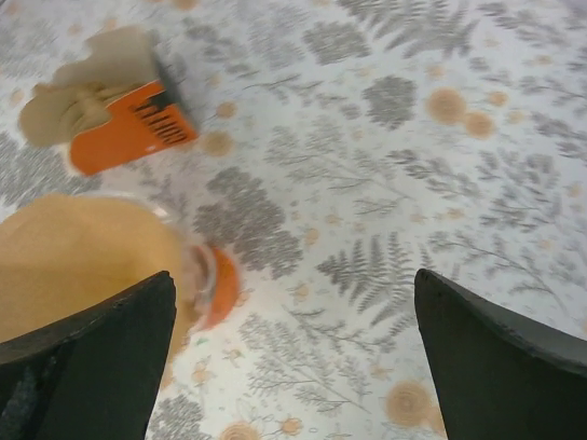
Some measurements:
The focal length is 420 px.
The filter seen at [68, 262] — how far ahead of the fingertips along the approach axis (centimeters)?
About 4.5 cm
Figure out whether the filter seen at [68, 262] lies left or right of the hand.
Left
